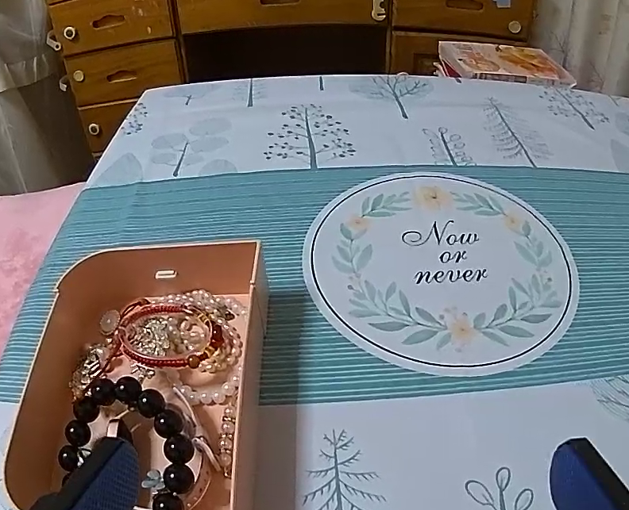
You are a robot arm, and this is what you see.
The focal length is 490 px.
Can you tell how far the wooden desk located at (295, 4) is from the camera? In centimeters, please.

Roughly 100.1 centimeters

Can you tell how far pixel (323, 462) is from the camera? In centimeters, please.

Roughly 24.0 centimeters

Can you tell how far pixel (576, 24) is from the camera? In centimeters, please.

Roughly 84.8 centimeters

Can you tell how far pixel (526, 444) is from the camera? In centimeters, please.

Roughly 23.7 centimeters

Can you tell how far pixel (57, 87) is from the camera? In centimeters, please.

Roughly 118.7 centimeters

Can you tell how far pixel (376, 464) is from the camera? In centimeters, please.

Roughly 23.7 centimeters

